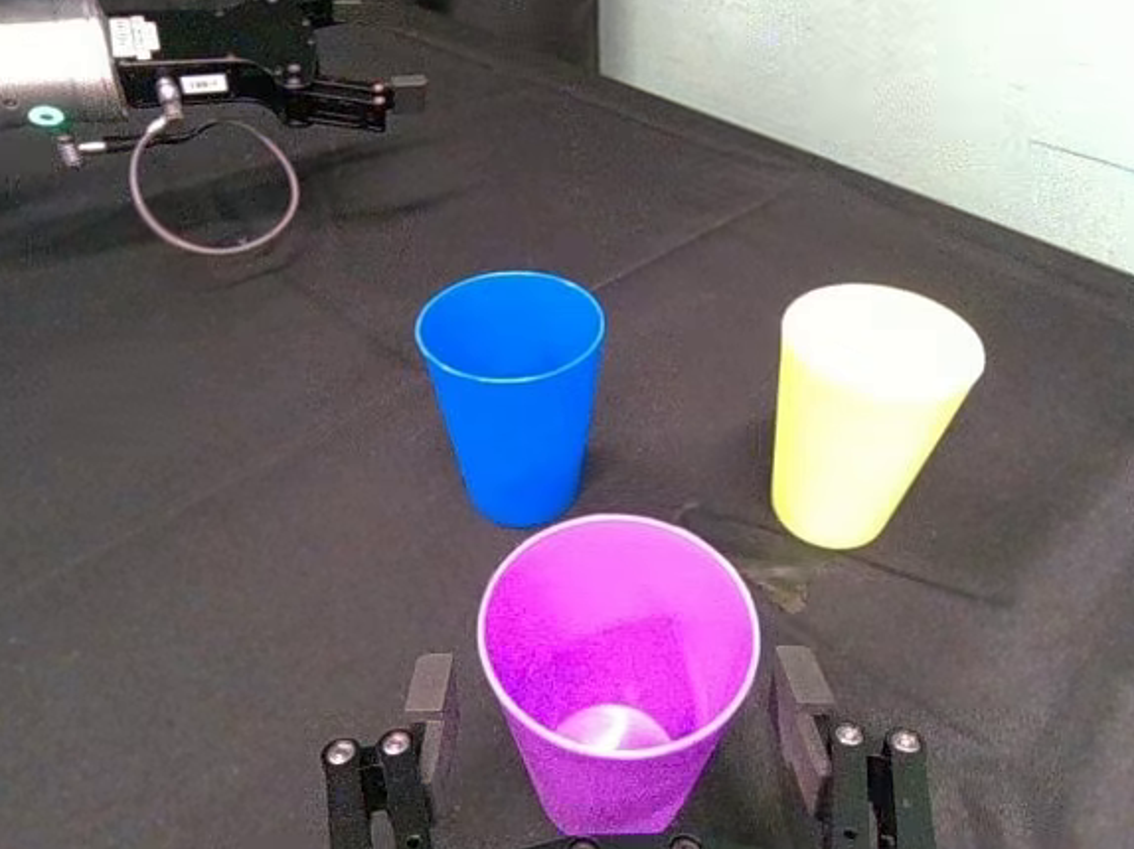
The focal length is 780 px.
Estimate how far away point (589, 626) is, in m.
0.221
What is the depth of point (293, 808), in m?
0.226
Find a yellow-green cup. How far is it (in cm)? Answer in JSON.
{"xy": [880, 364], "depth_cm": 26.7}
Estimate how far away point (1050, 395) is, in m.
0.358
